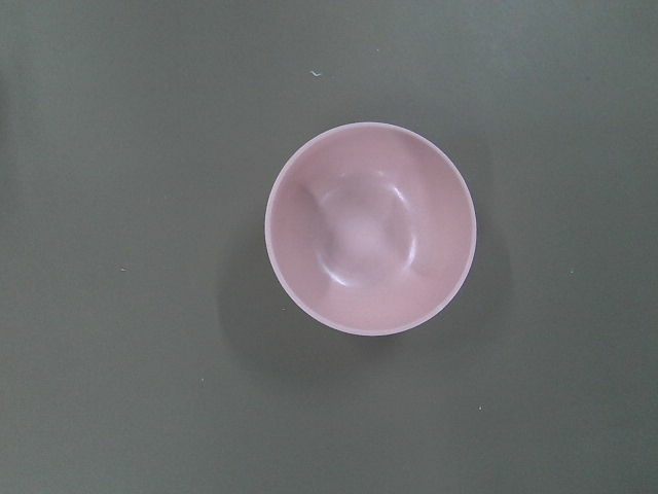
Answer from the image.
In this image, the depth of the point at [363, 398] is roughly 13.5 inches.
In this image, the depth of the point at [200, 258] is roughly 13.3 inches.
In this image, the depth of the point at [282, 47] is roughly 14.0 inches.
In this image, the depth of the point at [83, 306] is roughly 12.9 inches.
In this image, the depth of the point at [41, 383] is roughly 12.6 inches.
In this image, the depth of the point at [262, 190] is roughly 13.7 inches.
